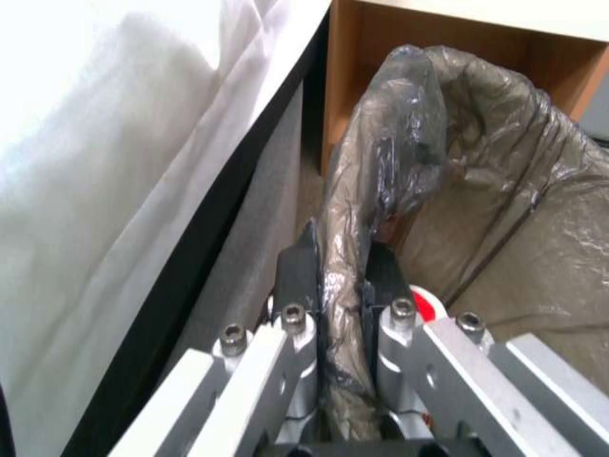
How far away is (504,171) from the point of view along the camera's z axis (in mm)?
194

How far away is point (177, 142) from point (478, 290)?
0.739 feet

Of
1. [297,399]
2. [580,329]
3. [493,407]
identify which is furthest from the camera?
[580,329]

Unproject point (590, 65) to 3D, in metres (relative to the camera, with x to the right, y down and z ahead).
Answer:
(0.395, -0.168, 0.418)

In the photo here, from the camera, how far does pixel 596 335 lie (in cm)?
19.4

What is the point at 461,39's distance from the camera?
70.1 cm

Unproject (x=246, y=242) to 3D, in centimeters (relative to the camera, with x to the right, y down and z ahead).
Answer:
(-5.9, 1.0, 32.9)

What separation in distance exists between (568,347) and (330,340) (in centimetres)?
19.8

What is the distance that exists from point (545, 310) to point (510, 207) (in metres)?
0.06

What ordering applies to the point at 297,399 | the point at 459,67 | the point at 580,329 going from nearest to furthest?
1. the point at 297,399
2. the point at 459,67
3. the point at 580,329

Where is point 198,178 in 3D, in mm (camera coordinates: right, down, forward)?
(-62, -23, 186)

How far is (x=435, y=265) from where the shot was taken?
0.24m

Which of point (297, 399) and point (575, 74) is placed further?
point (575, 74)

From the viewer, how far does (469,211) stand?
0.701 ft

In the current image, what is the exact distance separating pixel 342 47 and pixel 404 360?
563 mm

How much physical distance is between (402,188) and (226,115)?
111 millimetres

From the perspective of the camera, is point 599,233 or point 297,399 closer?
point 297,399

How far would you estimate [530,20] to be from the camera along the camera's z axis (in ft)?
1.38

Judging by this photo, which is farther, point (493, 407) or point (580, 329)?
point (580, 329)

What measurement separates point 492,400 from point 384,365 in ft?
0.12

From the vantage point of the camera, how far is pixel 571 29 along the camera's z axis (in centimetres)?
40.4

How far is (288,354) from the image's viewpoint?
0.09 metres

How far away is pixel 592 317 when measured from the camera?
0.639ft
